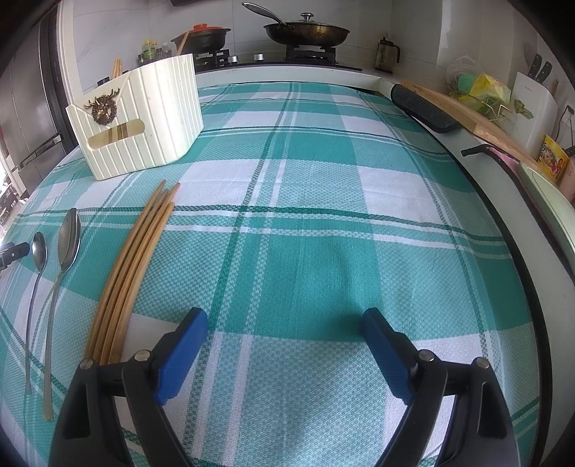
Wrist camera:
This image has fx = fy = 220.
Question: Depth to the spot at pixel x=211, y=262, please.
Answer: 0.137 m

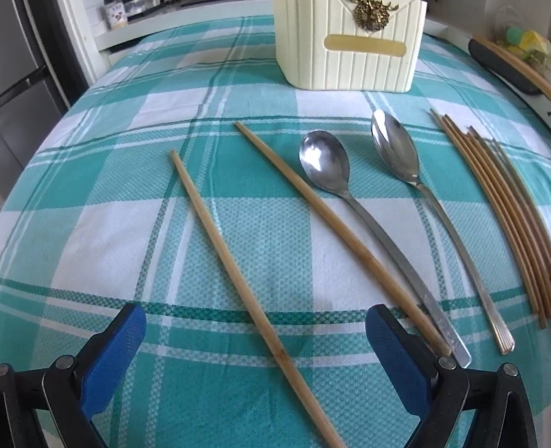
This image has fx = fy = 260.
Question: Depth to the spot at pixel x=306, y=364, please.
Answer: 0.111 m

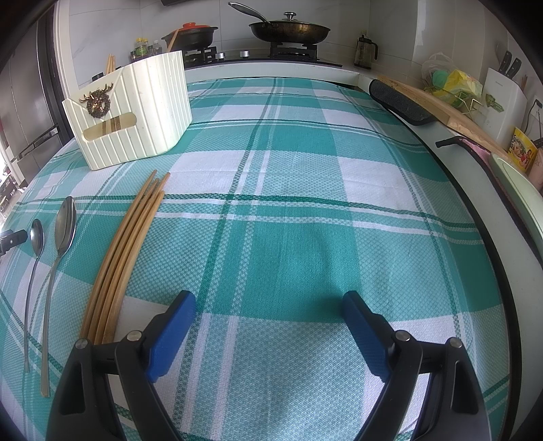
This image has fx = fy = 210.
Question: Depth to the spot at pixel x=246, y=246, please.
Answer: 0.138 m

